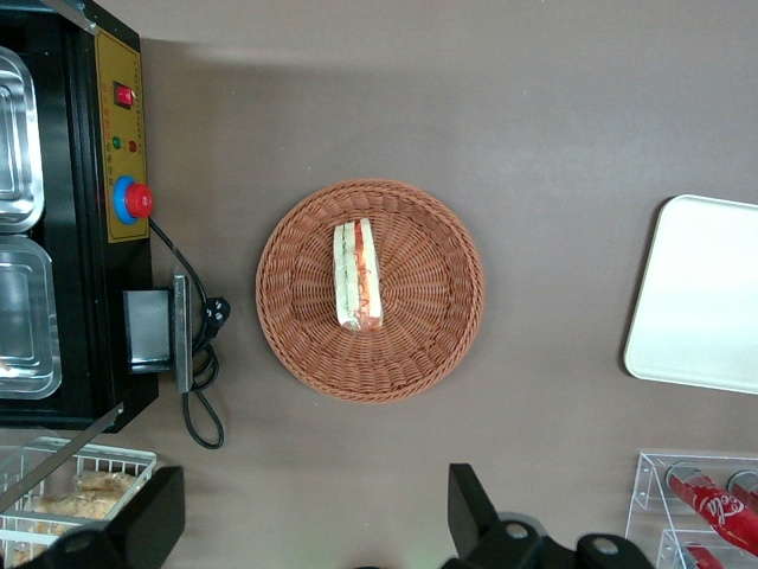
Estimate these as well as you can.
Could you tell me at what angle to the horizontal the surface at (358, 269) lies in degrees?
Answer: 42 deg.
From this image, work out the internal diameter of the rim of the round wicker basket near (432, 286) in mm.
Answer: 273 millimeters.
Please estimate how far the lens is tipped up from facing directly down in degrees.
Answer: 10 deg.
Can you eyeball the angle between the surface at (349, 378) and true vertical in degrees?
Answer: 44 deg.
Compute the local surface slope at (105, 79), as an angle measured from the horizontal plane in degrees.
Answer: 88 deg.
